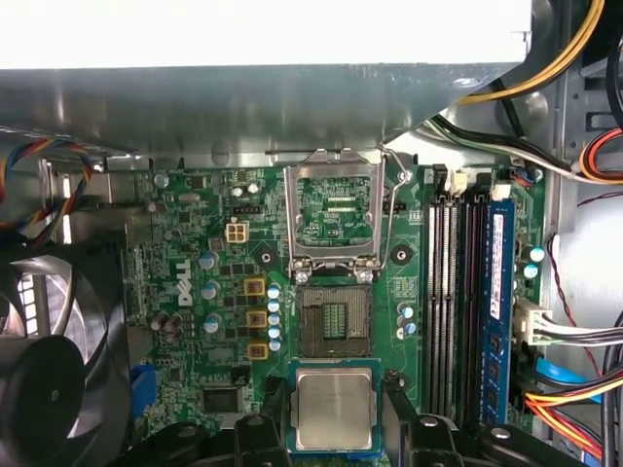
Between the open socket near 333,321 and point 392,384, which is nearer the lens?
Point 392,384
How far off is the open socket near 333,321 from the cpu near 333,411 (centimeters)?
About 7.3 centimeters
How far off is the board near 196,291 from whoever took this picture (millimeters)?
About 216 millimeters
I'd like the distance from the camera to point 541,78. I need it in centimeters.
About 16.0 centimeters
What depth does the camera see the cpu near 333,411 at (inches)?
About 5.8 inches
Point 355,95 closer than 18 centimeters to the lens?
Yes
